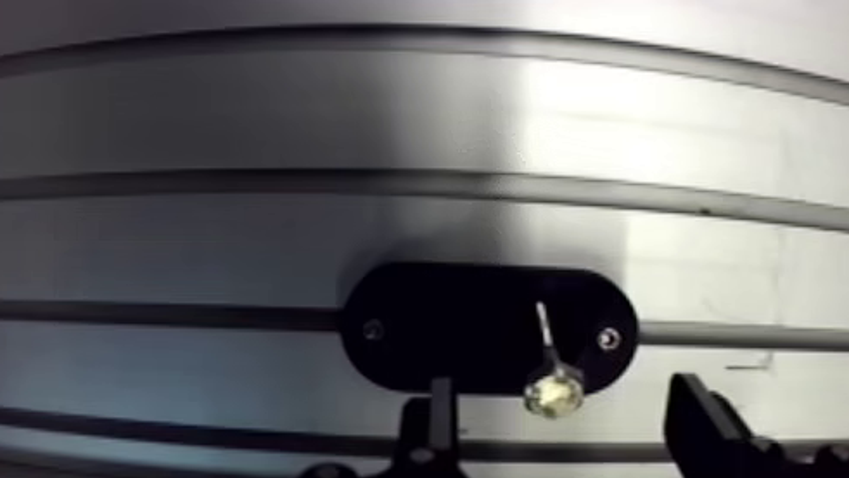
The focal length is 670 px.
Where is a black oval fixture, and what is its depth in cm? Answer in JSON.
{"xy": [445, 324], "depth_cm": 22.6}
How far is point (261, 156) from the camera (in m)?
0.217
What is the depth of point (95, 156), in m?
0.215
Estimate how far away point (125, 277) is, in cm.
22.9
